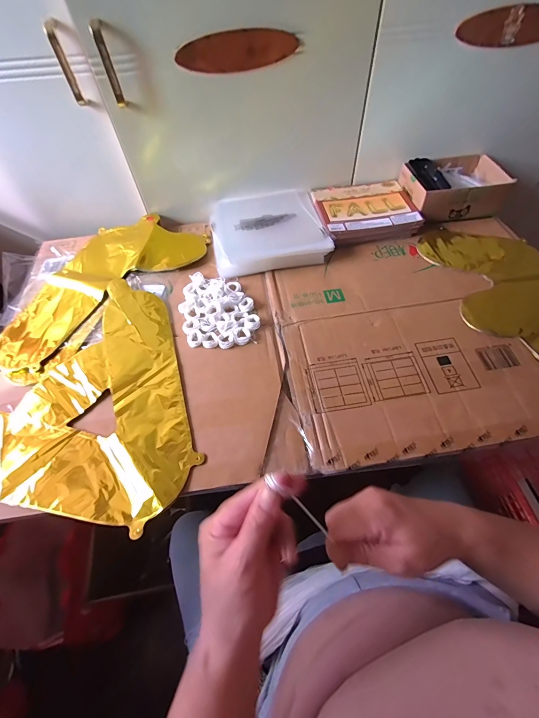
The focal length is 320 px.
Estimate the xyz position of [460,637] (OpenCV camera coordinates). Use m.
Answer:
(0.145, 0.211, 0.244)

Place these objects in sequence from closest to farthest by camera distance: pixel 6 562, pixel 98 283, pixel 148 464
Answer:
pixel 148 464 → pixel 98 283 → pixel 6 562

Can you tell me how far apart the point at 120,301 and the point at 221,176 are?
1.166 ft

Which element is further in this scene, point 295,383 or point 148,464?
point 295,383

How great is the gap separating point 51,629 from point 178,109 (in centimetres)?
122.1

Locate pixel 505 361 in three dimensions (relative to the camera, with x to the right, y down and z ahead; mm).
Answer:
(366, 3, 500)

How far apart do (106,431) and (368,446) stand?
365 mm

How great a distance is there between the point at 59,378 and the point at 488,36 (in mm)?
925

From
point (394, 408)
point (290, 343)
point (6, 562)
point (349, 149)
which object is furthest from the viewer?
point (6, 562)

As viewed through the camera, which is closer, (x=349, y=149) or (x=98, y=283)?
(x=98, y=283)

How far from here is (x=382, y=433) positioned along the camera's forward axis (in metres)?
0.444

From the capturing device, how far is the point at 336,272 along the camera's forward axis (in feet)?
2.031

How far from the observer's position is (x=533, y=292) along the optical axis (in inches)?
22.75

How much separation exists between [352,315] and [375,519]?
13.98 inches

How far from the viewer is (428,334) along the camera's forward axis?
532mm

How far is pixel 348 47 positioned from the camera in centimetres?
55.1

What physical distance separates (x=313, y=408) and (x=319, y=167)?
0.555 metres

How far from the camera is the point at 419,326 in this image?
541mm

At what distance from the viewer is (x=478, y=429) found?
44.3 centimetres

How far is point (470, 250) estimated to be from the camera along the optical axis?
2.068ft

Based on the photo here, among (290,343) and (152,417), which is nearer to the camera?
(152,417)

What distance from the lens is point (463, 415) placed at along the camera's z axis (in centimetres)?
45.3

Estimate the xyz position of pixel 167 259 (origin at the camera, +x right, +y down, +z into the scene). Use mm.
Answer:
(-203, -199, 642)
